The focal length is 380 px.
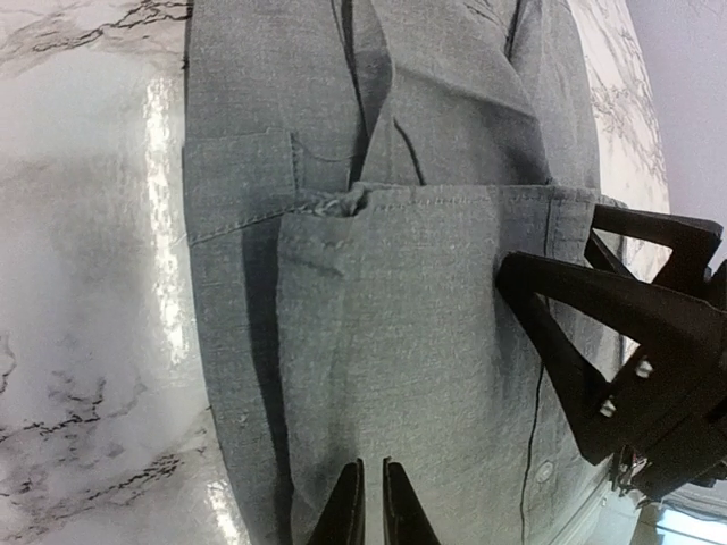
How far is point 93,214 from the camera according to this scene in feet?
0.263

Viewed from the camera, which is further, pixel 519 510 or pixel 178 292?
pixel 519 510

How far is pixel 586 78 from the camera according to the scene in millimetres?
240

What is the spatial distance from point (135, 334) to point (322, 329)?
51mm

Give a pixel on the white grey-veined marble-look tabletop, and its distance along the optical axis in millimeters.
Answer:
[81,169], 77 millimeters

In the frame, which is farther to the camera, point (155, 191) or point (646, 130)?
point (646, 130)

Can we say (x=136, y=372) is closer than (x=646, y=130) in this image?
Yes

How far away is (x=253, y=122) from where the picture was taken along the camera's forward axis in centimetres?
10.0

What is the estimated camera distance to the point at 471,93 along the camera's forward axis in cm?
13.6

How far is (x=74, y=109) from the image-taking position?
7.4 cm

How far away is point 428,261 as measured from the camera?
116 mm

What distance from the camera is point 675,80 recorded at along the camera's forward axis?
0.432 meters

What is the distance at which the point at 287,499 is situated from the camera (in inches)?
4.33

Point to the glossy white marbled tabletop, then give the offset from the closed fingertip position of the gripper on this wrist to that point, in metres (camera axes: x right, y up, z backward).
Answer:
(159, 227), offset (-0.057, 0.067, 0.002)

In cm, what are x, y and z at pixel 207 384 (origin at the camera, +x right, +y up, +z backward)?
(-4.6, -2.9, -9.9)

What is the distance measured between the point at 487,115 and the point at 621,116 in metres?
0.287

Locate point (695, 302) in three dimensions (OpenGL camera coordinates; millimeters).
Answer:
(98, -7, -87)

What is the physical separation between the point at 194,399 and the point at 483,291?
101 mm

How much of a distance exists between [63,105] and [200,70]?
40mm
